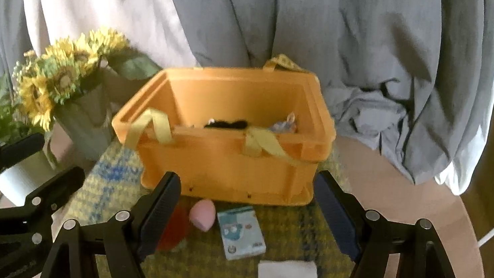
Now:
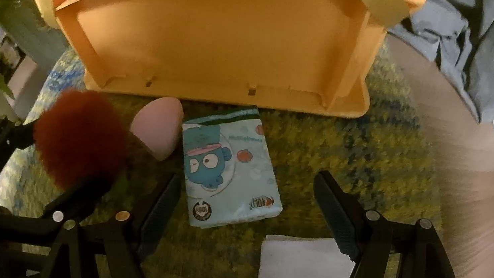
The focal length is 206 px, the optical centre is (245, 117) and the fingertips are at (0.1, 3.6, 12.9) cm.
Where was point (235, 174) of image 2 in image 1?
[244, 234]
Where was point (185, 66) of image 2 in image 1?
[214, 183]
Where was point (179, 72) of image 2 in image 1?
[209, 185]
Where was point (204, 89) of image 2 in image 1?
[224, 195]
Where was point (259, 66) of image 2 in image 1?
[252, 185]
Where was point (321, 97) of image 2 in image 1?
[285, 196]
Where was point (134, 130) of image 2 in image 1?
[191, 217]
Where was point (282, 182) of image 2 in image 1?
[266, 238]
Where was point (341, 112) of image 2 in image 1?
[296, 202]
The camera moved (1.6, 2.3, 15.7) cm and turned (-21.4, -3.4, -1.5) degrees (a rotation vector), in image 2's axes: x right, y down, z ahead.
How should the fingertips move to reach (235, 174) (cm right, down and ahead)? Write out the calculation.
Match in image 1: (244, 234)
Lens distortion: too large to triangulate
Depth ≈ 10.7 cm
Right of the camera = (x - centre x) · depth / focal length = (235 - 245) · 10.7 / 206 = -0.5 cm
Down from the camera = (y - centre y) · depth / focal length = (174 - 117) · 10.7 / 206 = 3.0 cm
From the fingertips = (right, down, depth) - fingertips = (-0.5, 3.0, 10.7) - (0.1, 3.6, 12.9) = (-0.6, -0.6, -2.2) cm
Would closing now pinch that exact spot? maybe
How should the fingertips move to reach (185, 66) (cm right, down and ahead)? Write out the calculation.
Match in image 1: (214, 183)
Lens distortion: small
With the camera's turn undone = (214, 183) rotated by (21.4, 3.4, 1.5) degrees = (227, 103)
Shift in x = 227 - 185 = 42 px
Pixels from centre = 227 - 245 = -18 px
Depth = (focal length · move right - pixels from centre · move ahead) / shift = (206 · 1.6 - (-18) · 15.7) / 42 = (329.6 - (-282.6)) / 42 = 612.2 / 42 = 14.6 cm
Right of the camera ≈ -4.5 cm
Down from the camera ≈ -3.8 cm
From the fingertips = (right, down, depth) - fingertips = (-4.5, -3.8, 14.6) - (0.1, 3.6, 12.9) = (-4.6, -7.4, 1.7) cm
Would closing now pinch that exact spot? no
